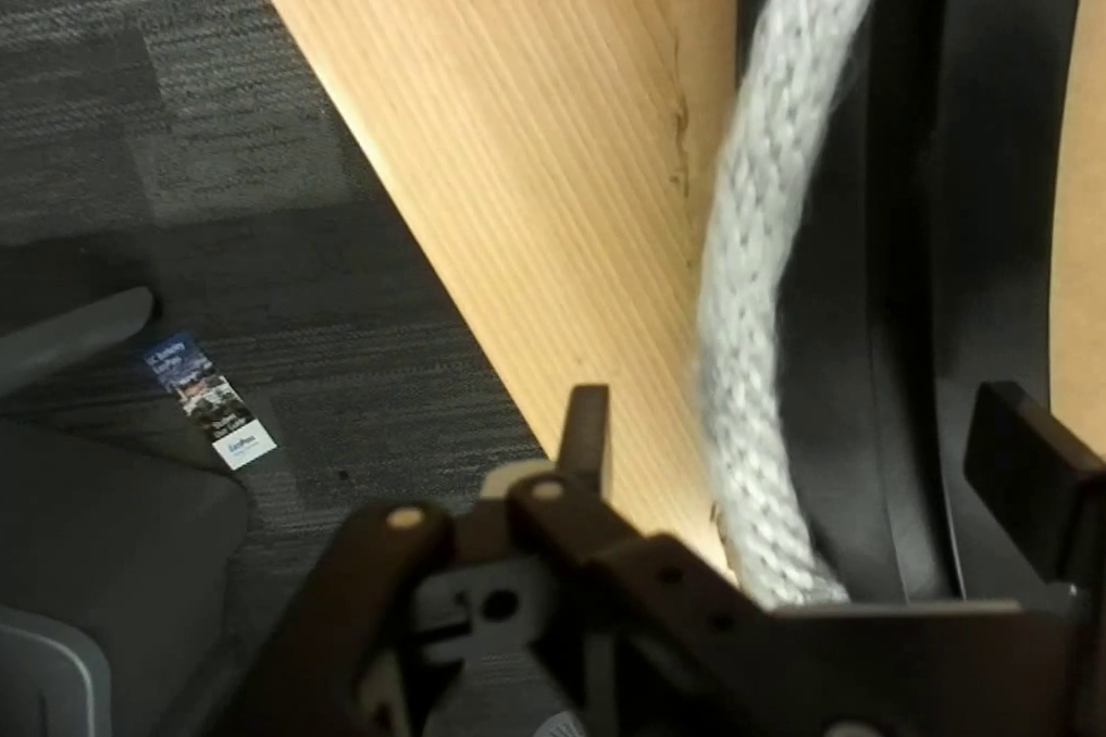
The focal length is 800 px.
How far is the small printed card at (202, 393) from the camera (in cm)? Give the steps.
True size: about 21.8 cm
Edge pixels: (161, 343), (255, 458)
Apparent size = sqrt((255 - 161)^2 + (458 - 343)^2) = 149 px
Distance = focal length * true size / apparent size = 800 * 21.8 / 149 = 117.0 cm
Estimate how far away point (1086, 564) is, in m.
0.129
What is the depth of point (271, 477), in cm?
127.8
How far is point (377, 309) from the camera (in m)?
1.169
